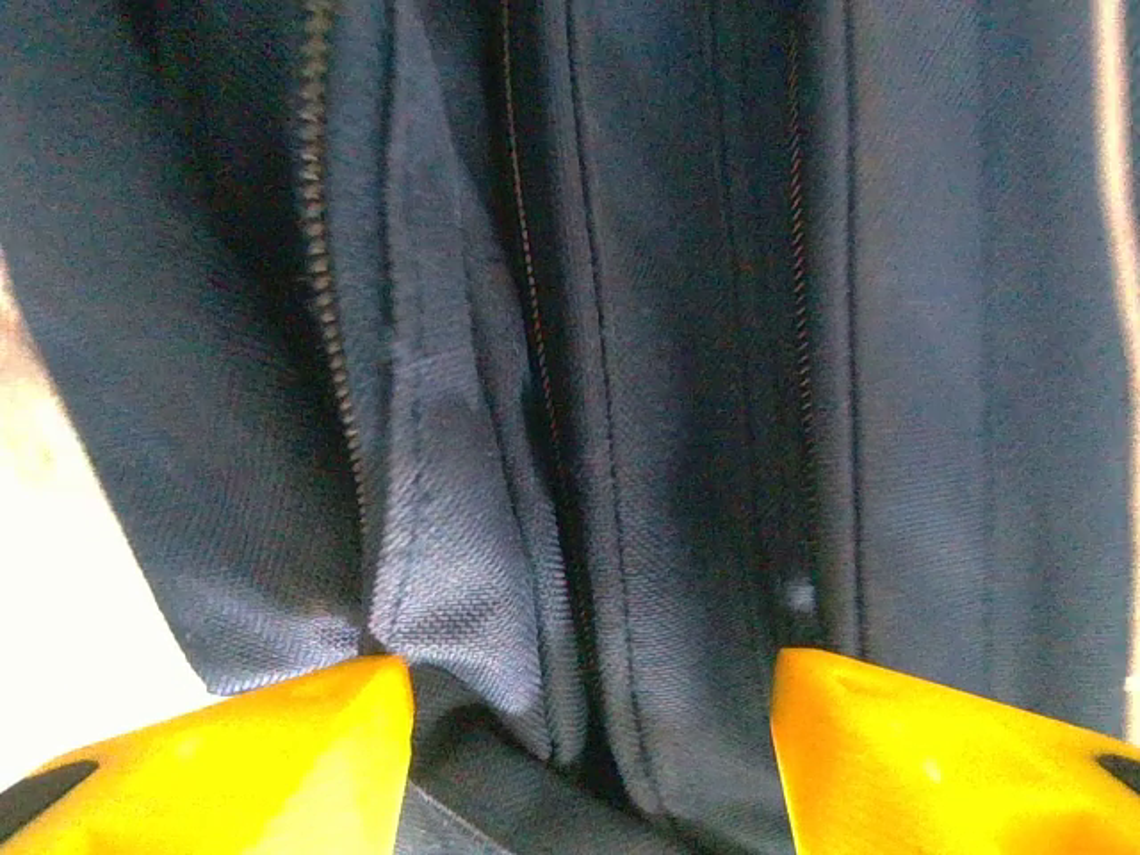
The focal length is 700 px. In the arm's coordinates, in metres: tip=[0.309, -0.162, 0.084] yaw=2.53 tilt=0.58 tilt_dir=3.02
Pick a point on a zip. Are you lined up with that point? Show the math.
Zip: pixel (323, 268)
Where the gripper would land: (556, 660)
Error right in the picture ~ -0.028 m
Error up in the picture ~ 0.056 m
Picture right, in the arm's axes = (cos(yaw), sin(yaw)) = (cos(2.53), sin(2.53)) = (-0.819, 0.574)
Picture up, in the arm's axes = (-sin(yaw), cos(yaw)) = (-0.574, -0.819)
Move = error right * picture right + error up * picture up = -0.028 * (-0.819, 0.574) + 0.056 * (-0.574, -0.819) = (-0.009, -0.062) m
New position = tip + move = (0.309, -0.162) + (-0.009, -0.062) = (0.300, -0.224) m
Length of the move = sqrt((-0.009)**2 + (-0.062)**2) = 0.063 m
Lined up (within 0.02 m)? 0.063 >= 0.02, so no
